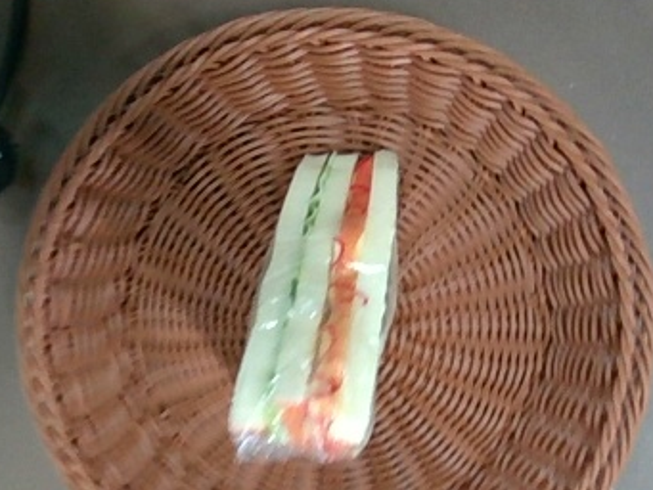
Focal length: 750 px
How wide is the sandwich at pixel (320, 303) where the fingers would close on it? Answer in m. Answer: 0.05m or so.
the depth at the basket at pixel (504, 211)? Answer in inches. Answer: Looks like 14in.
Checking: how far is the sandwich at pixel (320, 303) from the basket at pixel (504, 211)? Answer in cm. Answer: Looks like 12cm.
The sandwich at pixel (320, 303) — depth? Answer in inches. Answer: Somewhere near 12in.
